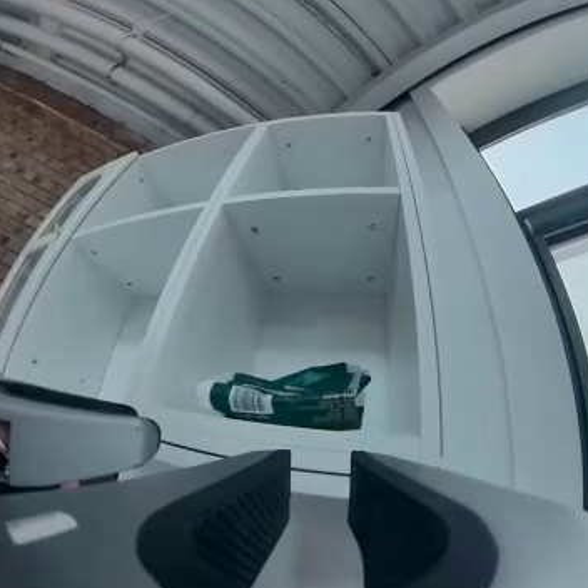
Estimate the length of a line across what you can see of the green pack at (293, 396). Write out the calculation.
Real size ≈ 14.5 cm
Edges: (207, 396), (363, 396)
Size in pixels = 363 − 207 = 156 px
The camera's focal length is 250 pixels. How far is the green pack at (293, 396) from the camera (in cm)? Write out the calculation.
Distance from the camera = focal length × real size ÷ size in pixels = 250 × 14.5 ÷ 156 = 23.2 cm
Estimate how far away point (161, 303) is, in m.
0.266
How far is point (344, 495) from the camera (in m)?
0.161
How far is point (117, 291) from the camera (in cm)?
55.3
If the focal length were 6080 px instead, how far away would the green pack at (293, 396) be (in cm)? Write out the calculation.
Distance from the camera = focal length × real size ÷ size in pixels = 6080 × 14.5 ÷ 156 = 565.1 cm
